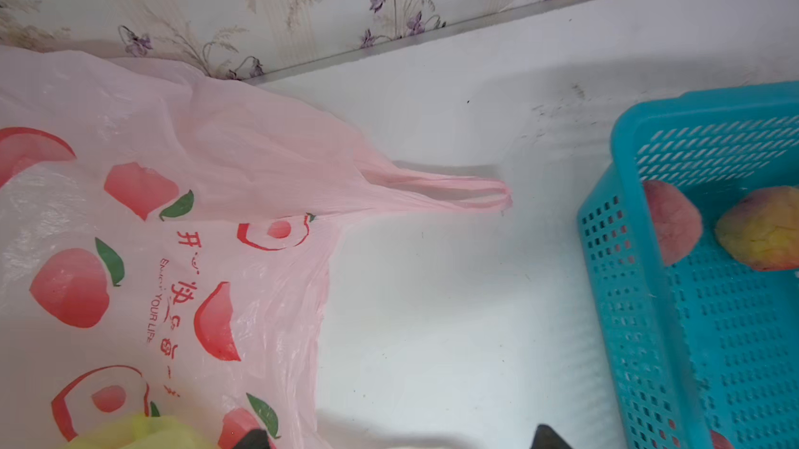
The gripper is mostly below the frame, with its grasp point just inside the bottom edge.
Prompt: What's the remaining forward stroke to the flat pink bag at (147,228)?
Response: 18.2cm

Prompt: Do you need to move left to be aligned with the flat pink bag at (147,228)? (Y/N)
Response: Y

